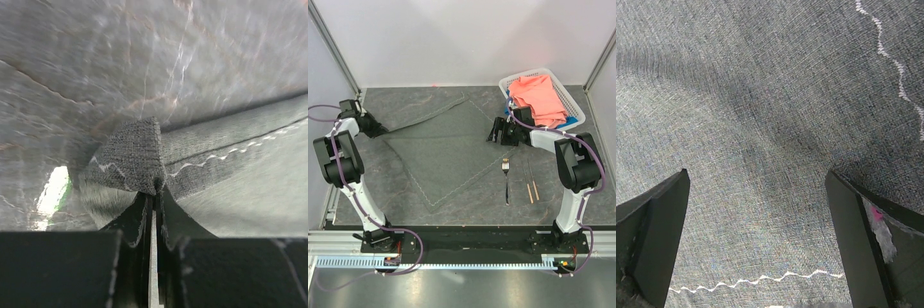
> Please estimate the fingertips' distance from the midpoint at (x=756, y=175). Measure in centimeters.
2.9
